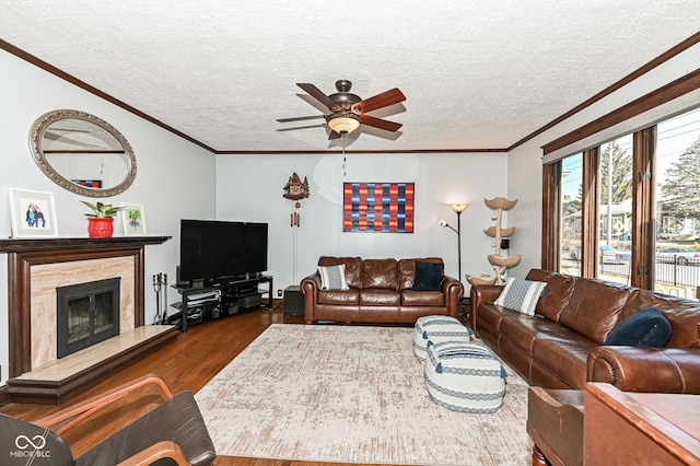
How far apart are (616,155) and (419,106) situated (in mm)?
2084

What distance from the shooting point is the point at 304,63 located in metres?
2.87

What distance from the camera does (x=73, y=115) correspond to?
3.29 metres

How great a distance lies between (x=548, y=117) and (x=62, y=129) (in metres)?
5.26

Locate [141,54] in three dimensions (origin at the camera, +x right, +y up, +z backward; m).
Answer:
(-1.66, 1.42, -2.75)

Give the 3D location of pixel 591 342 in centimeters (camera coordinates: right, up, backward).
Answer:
(194, -88, -277)

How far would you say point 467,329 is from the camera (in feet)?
10.8

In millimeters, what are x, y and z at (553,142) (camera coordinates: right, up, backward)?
(2635, 1165, -4457)

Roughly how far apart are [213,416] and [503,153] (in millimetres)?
5712

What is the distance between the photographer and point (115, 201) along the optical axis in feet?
12.7

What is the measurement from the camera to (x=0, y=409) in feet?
8.39

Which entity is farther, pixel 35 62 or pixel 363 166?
pixel 363 166

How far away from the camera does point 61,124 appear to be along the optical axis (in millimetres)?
3201

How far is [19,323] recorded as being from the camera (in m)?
2.72

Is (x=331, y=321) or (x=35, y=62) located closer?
(x=35, y=62)

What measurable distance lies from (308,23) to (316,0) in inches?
9.6

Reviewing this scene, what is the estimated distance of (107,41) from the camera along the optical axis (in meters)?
2.56

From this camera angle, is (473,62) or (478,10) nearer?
(478,10)

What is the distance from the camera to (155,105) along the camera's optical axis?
12.8 feet

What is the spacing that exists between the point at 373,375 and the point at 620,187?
10.2ft

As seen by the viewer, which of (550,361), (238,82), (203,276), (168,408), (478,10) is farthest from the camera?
(203,276)

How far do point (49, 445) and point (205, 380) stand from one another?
5.79ft

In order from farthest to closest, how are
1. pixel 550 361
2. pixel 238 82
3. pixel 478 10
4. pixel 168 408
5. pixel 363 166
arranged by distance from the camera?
1. pixel 363 166
2. pixel 238 82
3. pixel 550 361
4. pixel 478 10
5. pixel 168 408
